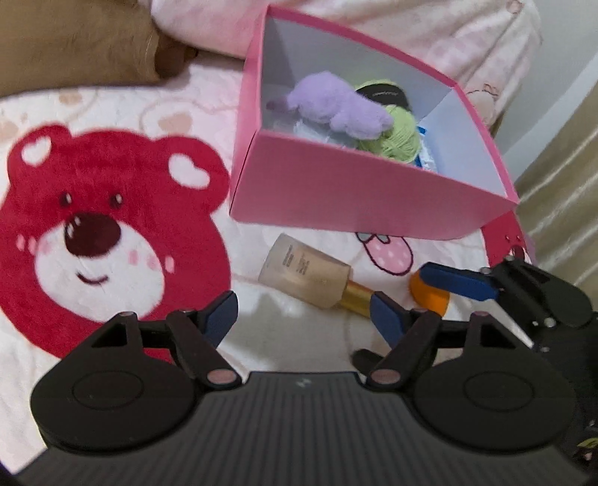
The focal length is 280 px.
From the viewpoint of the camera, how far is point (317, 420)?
0.048 meters

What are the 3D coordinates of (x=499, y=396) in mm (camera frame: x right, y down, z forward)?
(47, 38, 46)

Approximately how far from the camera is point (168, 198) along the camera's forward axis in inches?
8.77

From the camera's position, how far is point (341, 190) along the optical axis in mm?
204

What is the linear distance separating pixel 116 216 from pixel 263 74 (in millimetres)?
249

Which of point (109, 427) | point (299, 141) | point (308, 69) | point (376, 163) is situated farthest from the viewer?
point (308, 69)

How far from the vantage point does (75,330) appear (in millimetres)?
145

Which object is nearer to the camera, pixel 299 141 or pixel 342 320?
pixel 299 141

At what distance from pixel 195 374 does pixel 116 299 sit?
15.6 centimetres

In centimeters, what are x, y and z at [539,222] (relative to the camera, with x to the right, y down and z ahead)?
(74.4, -4.0, 63.9)

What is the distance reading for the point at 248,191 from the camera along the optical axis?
199 mm

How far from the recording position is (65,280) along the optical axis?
0.517 ft

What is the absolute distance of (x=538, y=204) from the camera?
62.7 cm

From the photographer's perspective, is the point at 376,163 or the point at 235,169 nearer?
the point at 376,163

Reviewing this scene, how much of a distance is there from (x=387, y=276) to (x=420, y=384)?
0.747ft

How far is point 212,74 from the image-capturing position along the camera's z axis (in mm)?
307

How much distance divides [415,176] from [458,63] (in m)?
0.316

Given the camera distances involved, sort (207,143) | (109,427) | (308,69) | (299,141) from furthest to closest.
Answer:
(308,69) → (207,143) → (299,141) → (109,427)

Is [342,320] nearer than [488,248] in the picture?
Yes

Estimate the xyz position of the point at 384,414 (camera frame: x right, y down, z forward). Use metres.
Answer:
(0.018, 0.038, 0.049)

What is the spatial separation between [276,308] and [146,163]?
0.575ft

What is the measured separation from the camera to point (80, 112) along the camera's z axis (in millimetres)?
211

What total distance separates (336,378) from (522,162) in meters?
1.184
